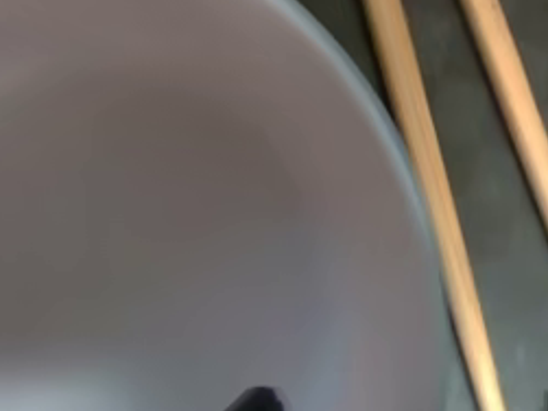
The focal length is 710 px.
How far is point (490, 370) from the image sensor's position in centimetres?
15.1

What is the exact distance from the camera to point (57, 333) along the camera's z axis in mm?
132

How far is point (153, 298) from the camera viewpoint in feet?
0.427

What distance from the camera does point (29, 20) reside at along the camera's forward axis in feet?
0.357

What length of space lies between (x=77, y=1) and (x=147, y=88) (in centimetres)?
1.7

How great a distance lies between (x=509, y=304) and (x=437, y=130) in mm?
42

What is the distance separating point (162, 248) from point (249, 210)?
0.058ft

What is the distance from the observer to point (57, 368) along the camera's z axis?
5.22 inches

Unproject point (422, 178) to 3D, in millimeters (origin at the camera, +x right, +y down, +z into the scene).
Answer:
(31, -6, 147)

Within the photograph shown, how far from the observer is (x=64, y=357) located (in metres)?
0.132

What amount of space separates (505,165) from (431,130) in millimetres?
20

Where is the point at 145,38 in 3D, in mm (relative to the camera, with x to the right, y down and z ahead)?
(-19, -25, 111)

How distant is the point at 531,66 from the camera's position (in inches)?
5.90

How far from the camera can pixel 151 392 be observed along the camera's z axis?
13.2 centimetres

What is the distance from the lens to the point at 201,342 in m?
0.129

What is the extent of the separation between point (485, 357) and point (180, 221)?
73mm

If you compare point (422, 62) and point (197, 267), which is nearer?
point (197, 267)

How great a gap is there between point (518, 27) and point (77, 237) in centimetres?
9.9

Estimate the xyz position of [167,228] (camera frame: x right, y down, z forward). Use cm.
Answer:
(-1.8, 0.4, 12.7)
